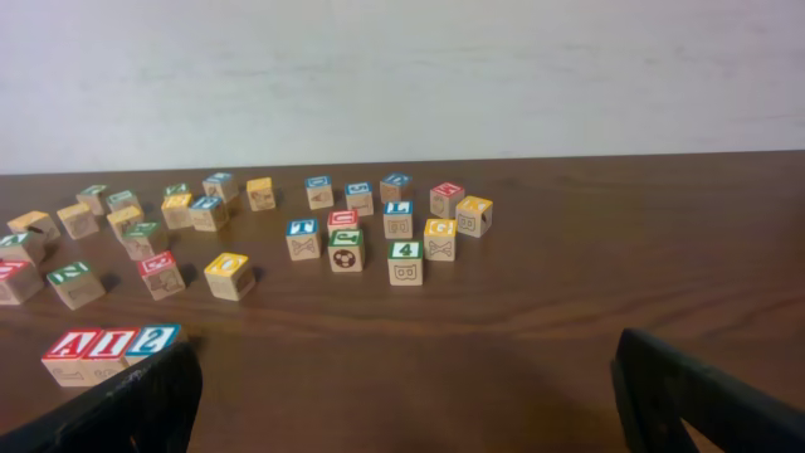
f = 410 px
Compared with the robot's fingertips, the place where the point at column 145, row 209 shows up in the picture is higher.
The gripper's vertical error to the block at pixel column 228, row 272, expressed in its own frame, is 12 centimeters down.
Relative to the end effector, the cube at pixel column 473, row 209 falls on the right.
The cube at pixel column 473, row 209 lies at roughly 43 centimeters from the camera.
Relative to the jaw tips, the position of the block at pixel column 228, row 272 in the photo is higher.
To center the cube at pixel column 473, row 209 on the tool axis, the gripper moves 8 centimeters to the right and 9 centimeters down.
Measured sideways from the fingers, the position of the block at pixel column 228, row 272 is 15 centimeters to the left.
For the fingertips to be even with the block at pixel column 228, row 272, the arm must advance 24 centimeters.
